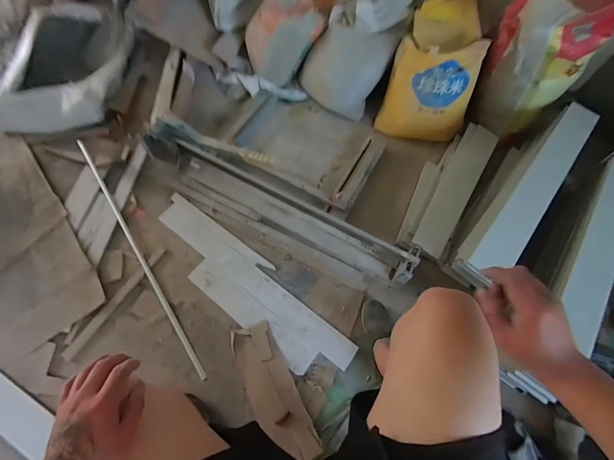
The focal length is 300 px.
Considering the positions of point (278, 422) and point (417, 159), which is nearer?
point (278, 422)

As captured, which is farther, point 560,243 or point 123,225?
point 123,225

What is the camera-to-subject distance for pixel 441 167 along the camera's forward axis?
3.829 feet

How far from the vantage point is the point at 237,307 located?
948 mm

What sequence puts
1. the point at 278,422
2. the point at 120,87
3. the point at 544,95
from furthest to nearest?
the point at 120,87 > the point at 544,95 > the point at 278,422

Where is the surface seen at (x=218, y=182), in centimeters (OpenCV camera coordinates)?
(-32.3, -17.5, 110.9)

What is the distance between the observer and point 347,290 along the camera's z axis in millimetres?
999

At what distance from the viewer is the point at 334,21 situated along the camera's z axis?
1121 mm

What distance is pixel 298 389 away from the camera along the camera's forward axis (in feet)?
2.830

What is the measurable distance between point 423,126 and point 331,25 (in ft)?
1.678

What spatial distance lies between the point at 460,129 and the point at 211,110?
1.029 m

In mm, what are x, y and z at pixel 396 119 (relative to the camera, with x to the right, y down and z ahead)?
(358, -440, 1208)

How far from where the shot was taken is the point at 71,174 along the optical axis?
3.576ft

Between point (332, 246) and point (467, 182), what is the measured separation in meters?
0.543

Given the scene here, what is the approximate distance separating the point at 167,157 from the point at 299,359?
847mm

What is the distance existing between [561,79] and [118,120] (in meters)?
1.567

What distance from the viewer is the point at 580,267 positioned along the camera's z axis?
3.493ft

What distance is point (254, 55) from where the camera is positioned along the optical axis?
127.2cm

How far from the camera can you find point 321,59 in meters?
1.211

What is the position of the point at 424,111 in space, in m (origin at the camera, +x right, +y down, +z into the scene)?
(0.431, -0.435, 1.113)

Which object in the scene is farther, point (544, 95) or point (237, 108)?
point (237, 108)

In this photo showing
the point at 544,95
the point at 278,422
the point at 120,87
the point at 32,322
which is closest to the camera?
the point at 278,422

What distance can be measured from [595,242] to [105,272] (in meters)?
1.586
